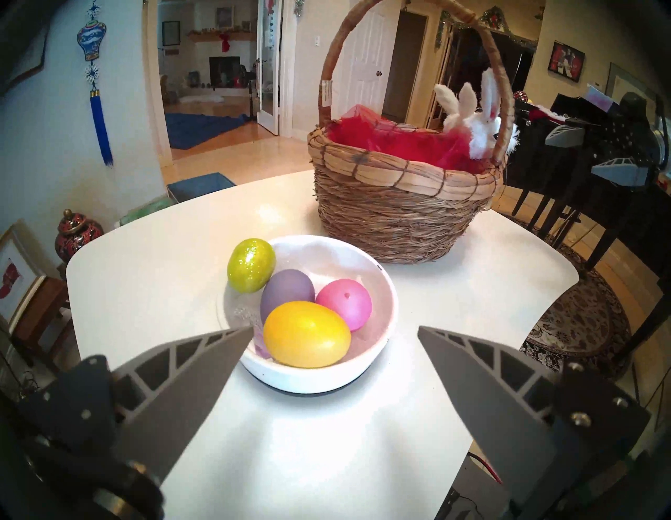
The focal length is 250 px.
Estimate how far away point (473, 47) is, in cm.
339.1
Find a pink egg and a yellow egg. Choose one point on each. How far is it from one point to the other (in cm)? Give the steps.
Pink egg: pixel (346, 297), depth ≈ 17.7 cm
Yellow egg: pixel (306, 334), depth ≈ 14.5 cm
Offset in the image plane ≈ 3.0 cm
Depth offset = 17.7 - 14.5 = 3.2 cm
Distance = √(offset in the image plane² + depth offset²) = √(3.0² + 3.2²) = 4.4 cm
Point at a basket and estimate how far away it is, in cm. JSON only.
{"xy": [401, 210], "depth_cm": 25.3}
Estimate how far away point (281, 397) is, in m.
0.181
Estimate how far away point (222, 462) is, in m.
0.142
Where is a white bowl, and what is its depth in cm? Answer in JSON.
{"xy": [325, 259], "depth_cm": 25.2}
